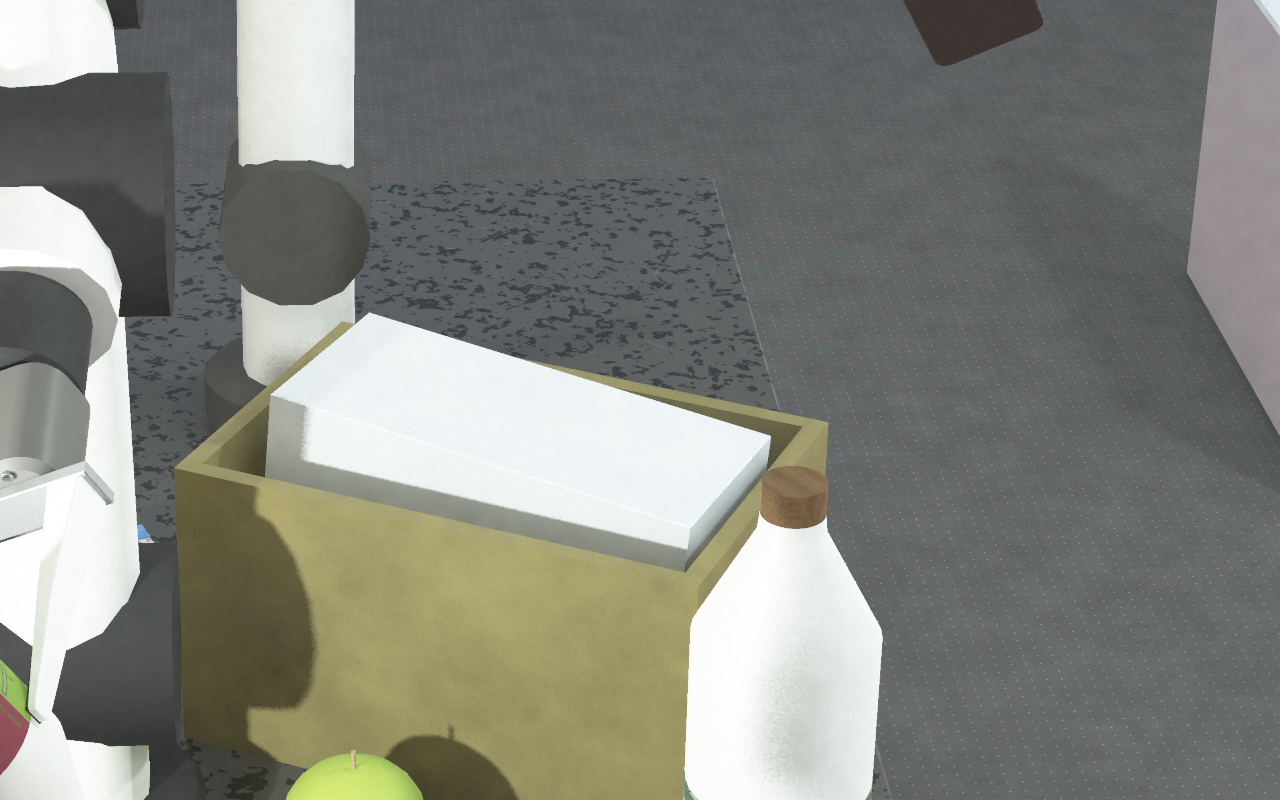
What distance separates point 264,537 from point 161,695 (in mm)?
138

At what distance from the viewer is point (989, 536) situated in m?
3.458

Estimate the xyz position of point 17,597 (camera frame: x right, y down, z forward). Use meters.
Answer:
(-0.306, 0.097, 1.666)

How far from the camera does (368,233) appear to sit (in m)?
2.125

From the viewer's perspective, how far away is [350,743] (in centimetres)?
183.8

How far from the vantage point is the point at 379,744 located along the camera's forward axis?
1.831 m

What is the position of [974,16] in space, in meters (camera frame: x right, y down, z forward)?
(0.216, -0.248, 2.189)

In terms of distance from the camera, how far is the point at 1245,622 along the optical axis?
3.319 m

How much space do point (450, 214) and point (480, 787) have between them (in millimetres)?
796

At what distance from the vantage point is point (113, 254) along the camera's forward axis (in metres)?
1.386

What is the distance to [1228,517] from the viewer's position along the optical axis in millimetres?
3509

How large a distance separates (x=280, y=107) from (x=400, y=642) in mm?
445

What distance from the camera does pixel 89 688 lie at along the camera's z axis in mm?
1688

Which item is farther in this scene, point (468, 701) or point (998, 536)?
point (998, 536)

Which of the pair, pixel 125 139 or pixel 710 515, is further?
pixel 710 515

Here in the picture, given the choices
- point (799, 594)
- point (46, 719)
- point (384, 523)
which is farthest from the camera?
point (384, 523)

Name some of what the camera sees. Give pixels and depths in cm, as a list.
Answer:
- box (508,446): 180.2 cm

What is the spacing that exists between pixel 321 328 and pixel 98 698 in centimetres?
52.7
